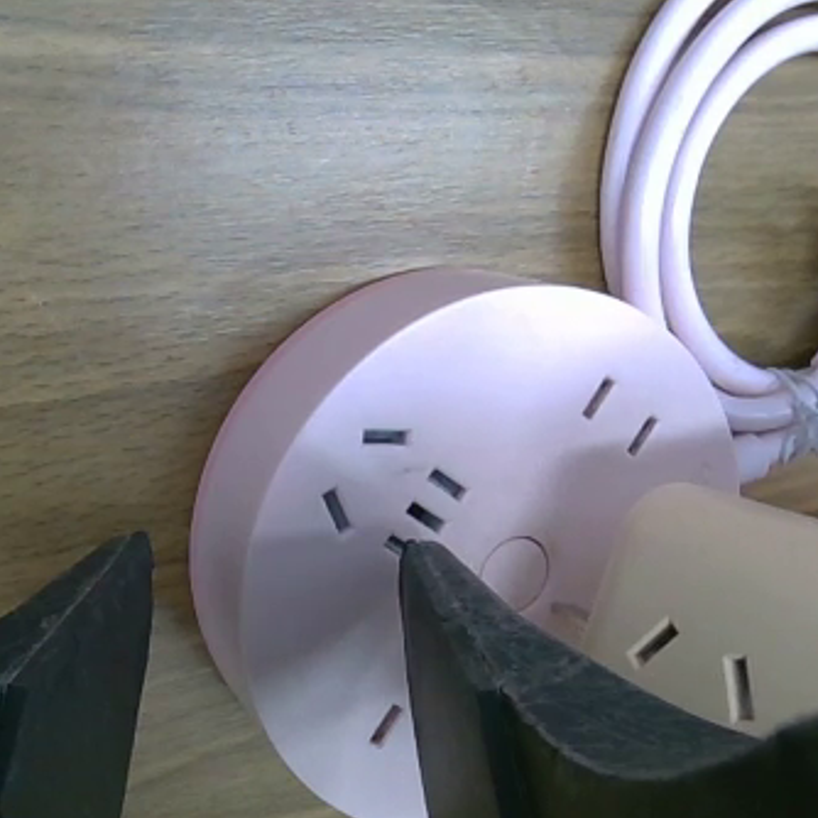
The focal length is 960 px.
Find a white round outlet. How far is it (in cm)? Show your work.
Pixel: (493, 415)
Edge pixels: (247, 704), (616, 301)
Size in the image = √((616 - 247)² + (704 - 301)²) = 546 px
Actual size ≈ 8.8 cm
Distance = focal length × actual size / size in the image = 960 × 8.8 / 546 = 15.5 cm
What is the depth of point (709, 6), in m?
0.185
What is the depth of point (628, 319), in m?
0.159
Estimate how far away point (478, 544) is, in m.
0.160
